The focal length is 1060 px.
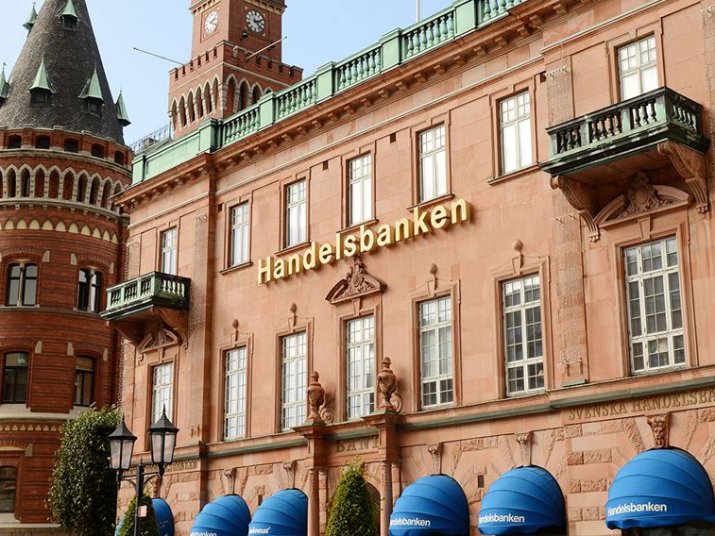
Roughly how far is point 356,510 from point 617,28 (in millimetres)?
13079

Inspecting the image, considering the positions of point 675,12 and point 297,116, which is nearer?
point 675,12

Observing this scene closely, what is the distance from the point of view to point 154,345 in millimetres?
38774

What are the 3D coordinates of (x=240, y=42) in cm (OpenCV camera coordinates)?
(-767, -1475, 6963)

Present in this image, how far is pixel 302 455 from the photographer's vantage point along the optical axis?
106ft

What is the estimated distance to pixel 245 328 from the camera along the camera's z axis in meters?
35.6

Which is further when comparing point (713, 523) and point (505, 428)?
point (505, 428)

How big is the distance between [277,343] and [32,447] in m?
23.4

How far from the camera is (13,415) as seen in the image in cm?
5235

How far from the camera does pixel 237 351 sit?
3606 centimetres

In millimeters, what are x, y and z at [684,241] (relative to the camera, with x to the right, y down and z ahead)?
(7241, -595, 23389)

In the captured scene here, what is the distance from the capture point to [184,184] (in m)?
39.6

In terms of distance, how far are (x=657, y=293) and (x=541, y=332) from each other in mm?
3577

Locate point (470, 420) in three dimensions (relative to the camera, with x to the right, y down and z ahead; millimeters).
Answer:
(2945, 3964, 27400)

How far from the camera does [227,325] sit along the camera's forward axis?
119 ft

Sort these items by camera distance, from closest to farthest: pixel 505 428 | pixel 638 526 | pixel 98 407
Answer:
pixel 638 526 → pixel 505 428 → pixel 98 407

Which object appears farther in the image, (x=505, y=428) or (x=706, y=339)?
(x=505, y=428)

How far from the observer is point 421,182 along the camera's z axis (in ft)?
101

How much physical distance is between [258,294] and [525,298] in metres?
11.2

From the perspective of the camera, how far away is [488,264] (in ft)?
92.5

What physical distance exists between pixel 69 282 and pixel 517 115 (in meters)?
33.0

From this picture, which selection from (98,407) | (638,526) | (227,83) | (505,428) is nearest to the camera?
(638,526)

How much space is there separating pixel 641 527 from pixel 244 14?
180ft
